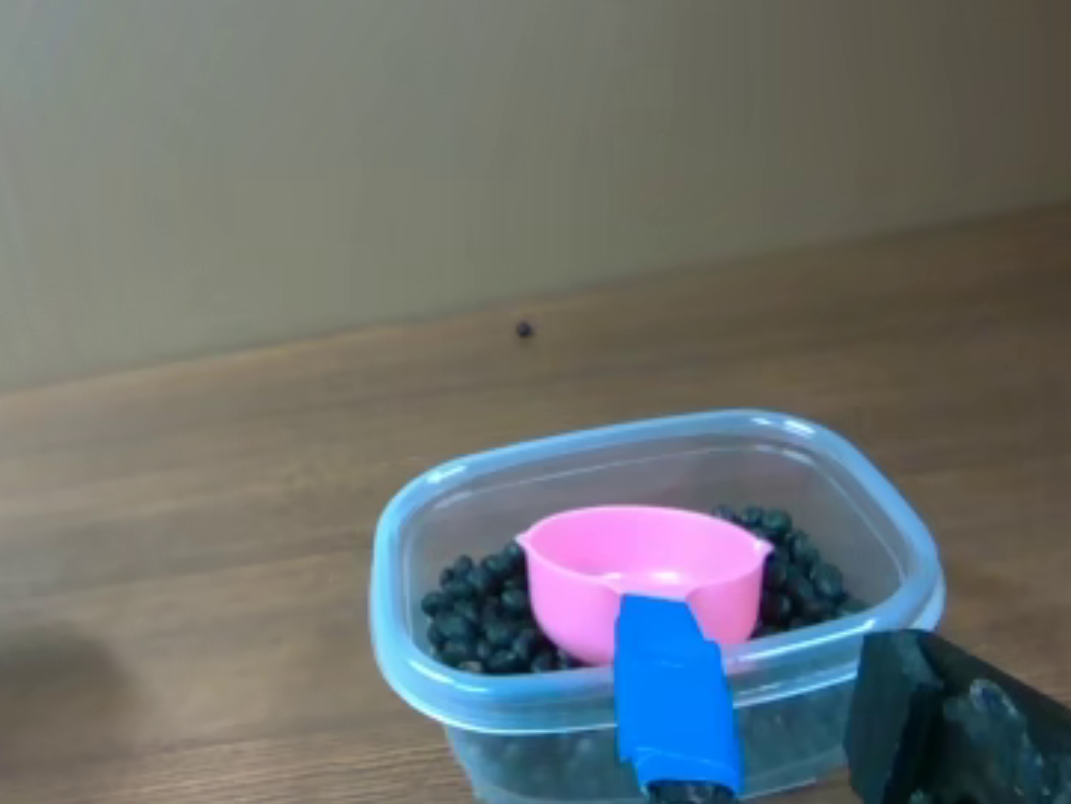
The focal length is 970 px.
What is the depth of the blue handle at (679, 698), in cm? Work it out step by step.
Physical span ≈ 2.5 cm
Edges: (616, 705), (731, 693)
Span in the image = √((731 - 616)² + (705 - 693)²) = 116 px
Depth = focal length × physical span / span in the image = 970 × 2.5 / 116 = 20.9 cm
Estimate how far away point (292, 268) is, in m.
0.626
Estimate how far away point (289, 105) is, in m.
0.583
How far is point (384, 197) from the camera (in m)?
0.610
